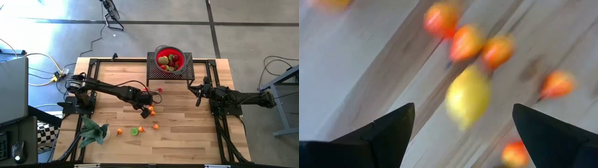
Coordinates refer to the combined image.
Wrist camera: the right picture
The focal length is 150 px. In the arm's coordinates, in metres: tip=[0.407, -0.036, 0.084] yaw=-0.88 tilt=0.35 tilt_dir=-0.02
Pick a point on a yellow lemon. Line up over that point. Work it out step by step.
Yellow lemon: at (468, 95)
Going straight down, the gripper lands at: (449, 100)
Gap right in the image: about 0.016 m
Gap up in the image: about 0.006 m
Image right, in the arm's axes = (cos(yaw), sin(yaw)) = (cos(-0.88), sin(-0.88)) = (0.637, -0.771)
Image up, in the arm's axes = (-sin(yaw), cos(yaw)) = (0.771, 0.637)
Move = gap right * image right + gap up * image up = 0.016 * (0.637, -0.771) + 0.006 * (0.771, 0.637) = (0.015, -0.009) m
Target = tip + move = (0.407, -0.036) + (0.015, -0.009) = (0.422, -0.045) m
Length of the move = sqrt(0.015^2 + (-0.009)^2) = 0.017 m
Lined up already (within 0.02 m)? 0.017 < 0.02, so yes
